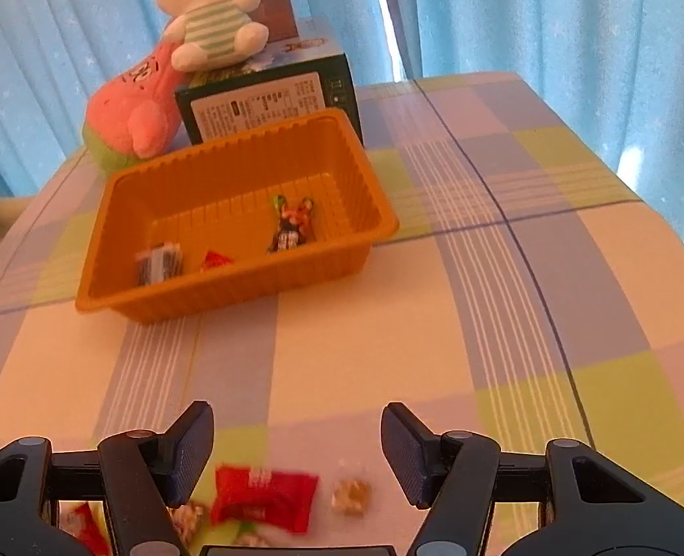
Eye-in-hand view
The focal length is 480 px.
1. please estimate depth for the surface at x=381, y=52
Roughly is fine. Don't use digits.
seventy-four centimetres
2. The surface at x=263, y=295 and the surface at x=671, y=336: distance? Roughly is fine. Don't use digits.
thirty-four centimetres
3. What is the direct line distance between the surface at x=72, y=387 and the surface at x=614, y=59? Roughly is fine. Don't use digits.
eighty-nine centimetres
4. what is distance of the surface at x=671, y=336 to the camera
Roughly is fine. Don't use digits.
thirty-two centimetres
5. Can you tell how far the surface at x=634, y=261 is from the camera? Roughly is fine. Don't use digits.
thirty-eight centimetres
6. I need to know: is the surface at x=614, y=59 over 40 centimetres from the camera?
yes
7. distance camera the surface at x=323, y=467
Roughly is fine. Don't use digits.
thirty centimetres
